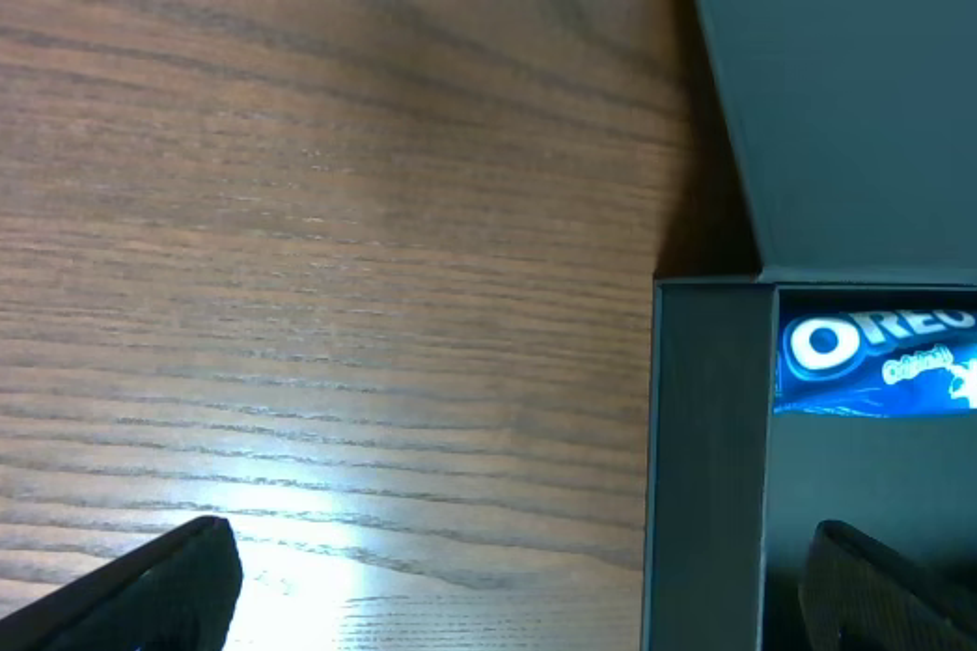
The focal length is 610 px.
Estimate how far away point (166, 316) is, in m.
0.224
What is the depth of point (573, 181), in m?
0.248
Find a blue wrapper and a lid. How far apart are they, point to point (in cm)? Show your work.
Blue wrapper: pixel (894, 362), depth ≈ 23.2 cm
Lid: pixel (914, 109), depth ≈ 21.6 cm
Gap in the image plane ≈ 9.2 cm
Depth gap = 23.2 − 21.6 = 1.6 cm
Total distance = √(gap in the image plane² + depth gap²) = √(9.2² + 1.6²) = 9.3 cm
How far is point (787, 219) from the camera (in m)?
0.186
